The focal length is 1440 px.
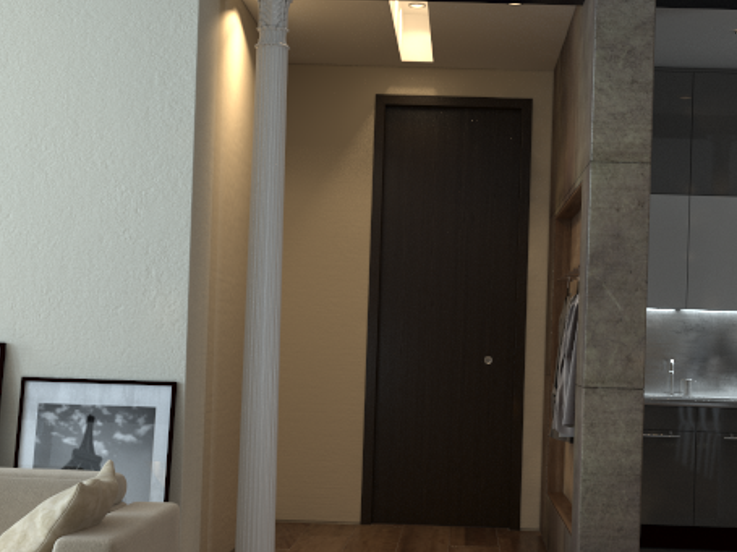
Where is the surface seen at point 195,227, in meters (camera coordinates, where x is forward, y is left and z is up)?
(6.59, 0.79, 0.22)

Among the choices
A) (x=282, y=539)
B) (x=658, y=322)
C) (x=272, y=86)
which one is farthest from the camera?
(x=658, y=322)

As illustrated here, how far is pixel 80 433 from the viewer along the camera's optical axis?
6.43 meters

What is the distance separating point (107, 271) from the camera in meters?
6.52

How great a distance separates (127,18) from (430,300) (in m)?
3.49

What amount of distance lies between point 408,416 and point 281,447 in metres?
0.86

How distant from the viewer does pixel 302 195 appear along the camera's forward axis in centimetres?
943

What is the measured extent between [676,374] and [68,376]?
174 inches

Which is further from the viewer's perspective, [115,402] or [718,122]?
[718,122]

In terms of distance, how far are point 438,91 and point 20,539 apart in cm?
563

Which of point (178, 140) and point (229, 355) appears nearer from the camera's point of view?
point (178, 140)

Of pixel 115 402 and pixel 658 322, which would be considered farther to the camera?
pixel 658 322

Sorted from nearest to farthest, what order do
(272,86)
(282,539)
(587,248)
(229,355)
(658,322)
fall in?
(587,248) → (272,86) → (229,355) → (282,539) → (658,322)

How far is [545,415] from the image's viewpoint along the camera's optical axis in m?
9.07

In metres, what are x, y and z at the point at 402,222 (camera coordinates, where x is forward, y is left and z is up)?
(9.47, -0.23, 0.35)

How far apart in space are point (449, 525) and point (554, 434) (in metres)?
1.61

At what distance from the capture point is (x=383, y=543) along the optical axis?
849 centimetres

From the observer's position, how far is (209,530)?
7204 millimetres

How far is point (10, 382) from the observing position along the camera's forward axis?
21.4ft

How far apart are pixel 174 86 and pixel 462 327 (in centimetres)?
345

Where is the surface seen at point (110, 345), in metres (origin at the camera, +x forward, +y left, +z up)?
(6.50, 1.16, -0.31)

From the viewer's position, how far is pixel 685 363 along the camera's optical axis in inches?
368

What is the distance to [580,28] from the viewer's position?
722cm
